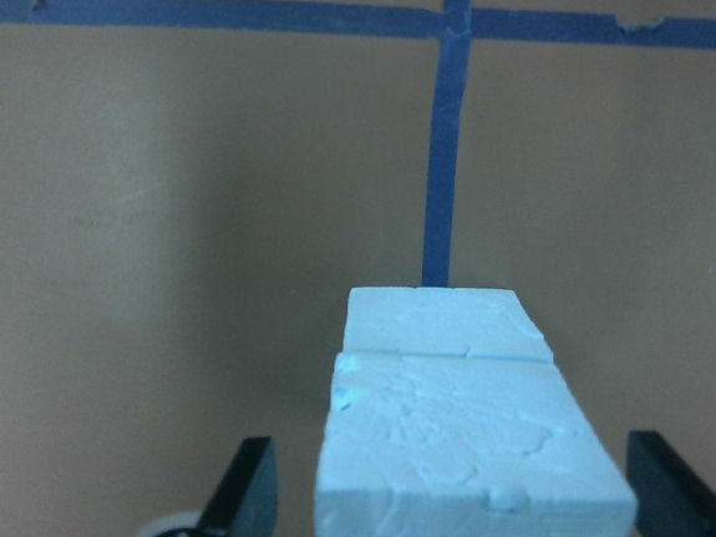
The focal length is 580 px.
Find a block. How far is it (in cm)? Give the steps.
Pixel: (446, 322)
Edges: (347, 316), (534, 326)
Apparent size = √((534 - 347)² + (326 - 316)²) = 187 px
Actual size ≈ 5.9 cm
Distance from the camera = focal length · actual size / apparent size = 580 · 5.9 / 187 = 18.3 cm
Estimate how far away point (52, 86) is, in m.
0.197
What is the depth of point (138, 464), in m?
0.231
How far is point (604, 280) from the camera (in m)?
0.216
